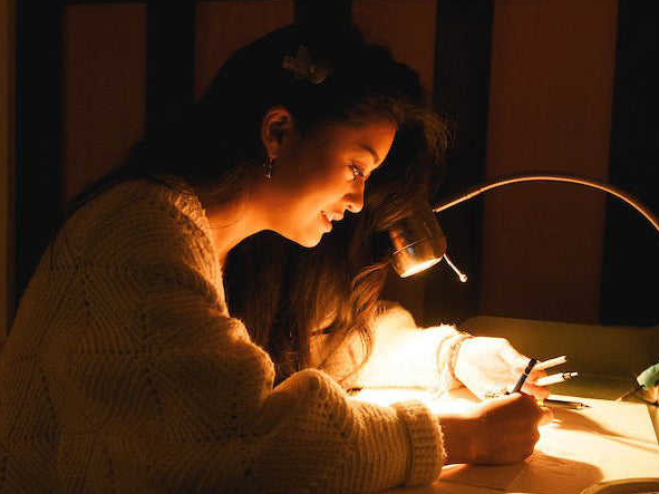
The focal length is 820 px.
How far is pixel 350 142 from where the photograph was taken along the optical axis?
131 cm

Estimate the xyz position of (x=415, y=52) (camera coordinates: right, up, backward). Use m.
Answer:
(0.22, 0.51, -2.16)

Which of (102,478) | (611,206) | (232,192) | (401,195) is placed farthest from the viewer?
(611,206)

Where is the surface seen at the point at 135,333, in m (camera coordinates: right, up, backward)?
(-0.22, -0.10, -0.94)

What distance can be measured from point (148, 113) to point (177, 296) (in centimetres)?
147

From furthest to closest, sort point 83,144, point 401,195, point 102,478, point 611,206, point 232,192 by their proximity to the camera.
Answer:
point 83,144 → point 611,206 → point 401,195 → point 232,192 → point 102,478

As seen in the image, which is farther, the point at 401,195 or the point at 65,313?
the point at 401,195

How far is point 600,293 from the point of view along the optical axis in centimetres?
206

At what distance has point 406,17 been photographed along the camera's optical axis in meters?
2.16

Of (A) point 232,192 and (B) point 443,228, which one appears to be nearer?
(A) point 232,192

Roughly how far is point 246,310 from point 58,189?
1165 millimetres

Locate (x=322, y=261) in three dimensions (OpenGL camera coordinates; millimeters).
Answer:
(-14, -29, -1642)

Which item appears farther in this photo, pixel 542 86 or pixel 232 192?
pixel 542 86

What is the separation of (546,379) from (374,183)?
504mm

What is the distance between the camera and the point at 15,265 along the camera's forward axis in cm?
249

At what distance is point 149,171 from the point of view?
122 cm

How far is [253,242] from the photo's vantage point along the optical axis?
1.58 meters

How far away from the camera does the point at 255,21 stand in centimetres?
225

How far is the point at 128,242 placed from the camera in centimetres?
101

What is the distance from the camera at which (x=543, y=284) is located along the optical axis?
2118 millimetres

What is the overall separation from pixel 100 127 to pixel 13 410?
152cm

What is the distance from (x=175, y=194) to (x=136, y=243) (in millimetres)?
140

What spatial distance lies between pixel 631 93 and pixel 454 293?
652 mm
